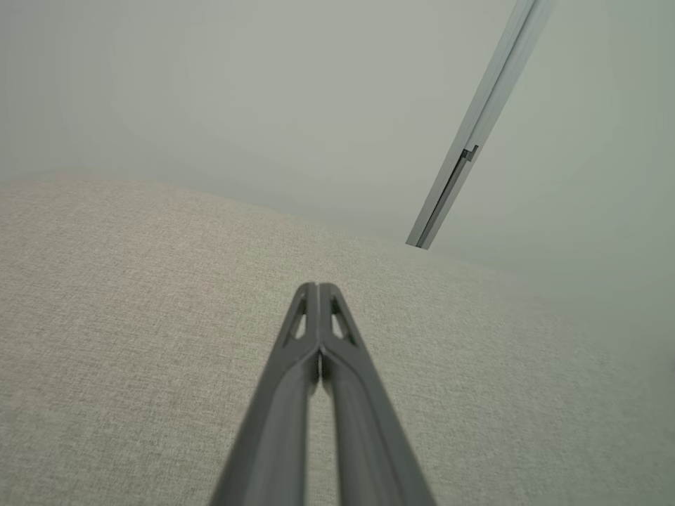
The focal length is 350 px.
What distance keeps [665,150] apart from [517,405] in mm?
790

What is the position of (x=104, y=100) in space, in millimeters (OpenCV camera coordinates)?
(-421, -277, 589)

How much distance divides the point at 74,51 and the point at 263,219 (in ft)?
1.599

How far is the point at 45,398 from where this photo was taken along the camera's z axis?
0.161m

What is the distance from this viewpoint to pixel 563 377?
31.0cm

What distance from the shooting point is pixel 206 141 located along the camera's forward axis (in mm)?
643

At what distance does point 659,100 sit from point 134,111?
3.295 ft

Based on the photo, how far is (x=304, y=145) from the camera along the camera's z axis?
2.174 feet

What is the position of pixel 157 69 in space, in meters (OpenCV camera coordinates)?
(-0.315, -0.321, 0.573)

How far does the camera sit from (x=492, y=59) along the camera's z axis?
0.614m

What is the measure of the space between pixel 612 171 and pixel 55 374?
37.80 inches

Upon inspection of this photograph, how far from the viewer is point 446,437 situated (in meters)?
0.217

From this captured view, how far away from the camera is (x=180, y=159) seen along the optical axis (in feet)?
2.148

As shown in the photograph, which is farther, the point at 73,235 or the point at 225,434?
the point at 73,235

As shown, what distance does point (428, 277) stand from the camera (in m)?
0.397

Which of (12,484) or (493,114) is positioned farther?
(493,114)

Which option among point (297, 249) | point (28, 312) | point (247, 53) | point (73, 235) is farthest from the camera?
point (247, 53)

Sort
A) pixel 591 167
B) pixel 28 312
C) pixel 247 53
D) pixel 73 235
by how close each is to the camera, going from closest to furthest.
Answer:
pixel 28 312 → pixel 73 235 → pixel 247 53 → pixel 591 167

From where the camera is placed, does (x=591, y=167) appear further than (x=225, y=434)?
Yes

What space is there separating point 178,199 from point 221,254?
0.141 meters

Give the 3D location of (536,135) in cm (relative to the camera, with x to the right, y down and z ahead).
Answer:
(40.0, -23.7, 69.7)

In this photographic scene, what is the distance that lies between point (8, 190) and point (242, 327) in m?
0.306

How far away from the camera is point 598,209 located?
788 mm
